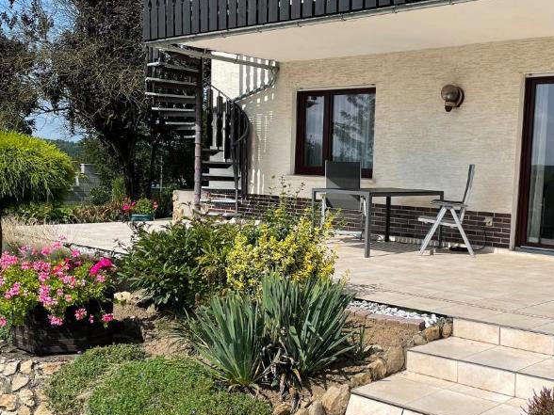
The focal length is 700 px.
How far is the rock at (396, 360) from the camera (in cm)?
472.7
